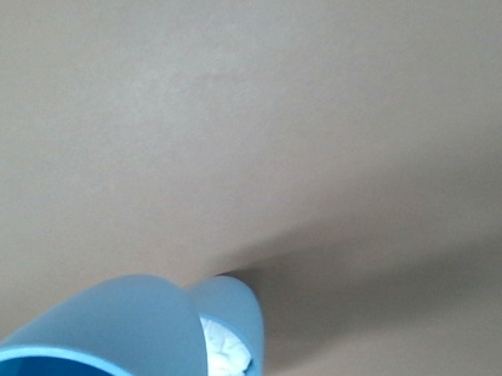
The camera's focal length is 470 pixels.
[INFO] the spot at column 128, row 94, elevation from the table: 0.0 centimetres.
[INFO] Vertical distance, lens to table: 34.0 centimetres.
